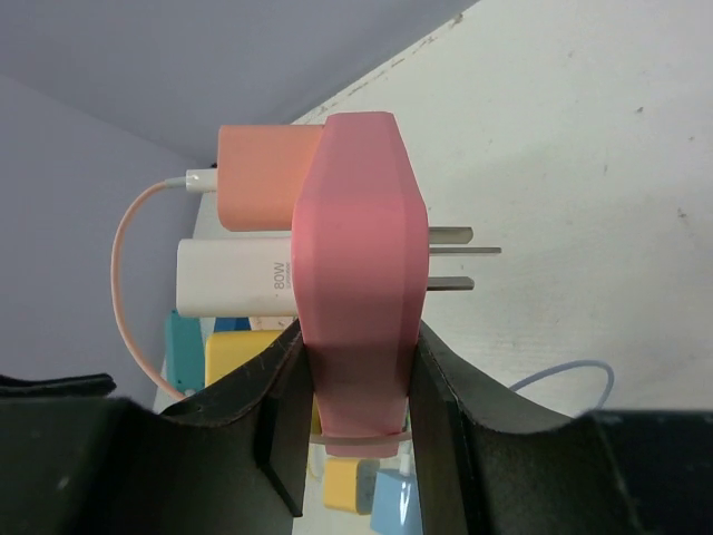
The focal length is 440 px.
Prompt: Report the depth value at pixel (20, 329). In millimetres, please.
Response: 720 millimetres

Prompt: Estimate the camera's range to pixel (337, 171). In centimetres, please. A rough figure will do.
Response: 11 centimetres

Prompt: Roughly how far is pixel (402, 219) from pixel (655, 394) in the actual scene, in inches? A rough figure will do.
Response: 9 inches

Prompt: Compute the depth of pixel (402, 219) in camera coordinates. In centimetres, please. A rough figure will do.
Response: 10 centimetres

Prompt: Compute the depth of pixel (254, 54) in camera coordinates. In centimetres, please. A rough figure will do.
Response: 60 centimetres

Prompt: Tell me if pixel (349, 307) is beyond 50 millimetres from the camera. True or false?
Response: true

